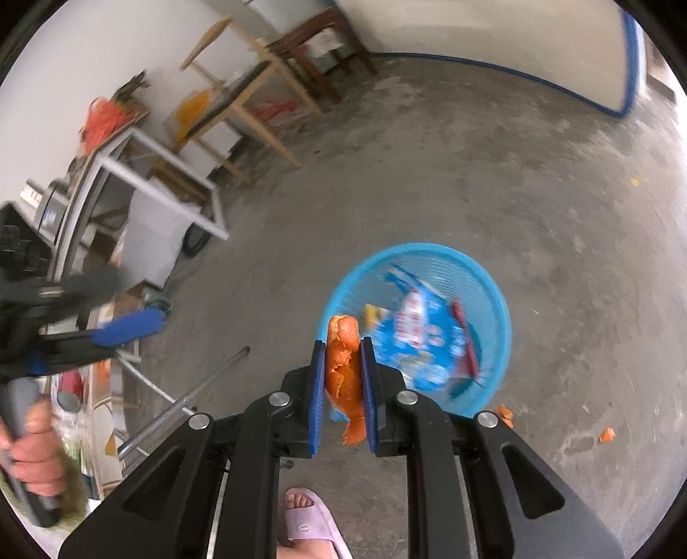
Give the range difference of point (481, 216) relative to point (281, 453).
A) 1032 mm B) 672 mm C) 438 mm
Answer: C)
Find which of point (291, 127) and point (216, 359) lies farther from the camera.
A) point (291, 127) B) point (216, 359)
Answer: A)
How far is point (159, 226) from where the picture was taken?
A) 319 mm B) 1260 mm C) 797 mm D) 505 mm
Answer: B)
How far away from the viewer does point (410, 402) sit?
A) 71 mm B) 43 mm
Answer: A)
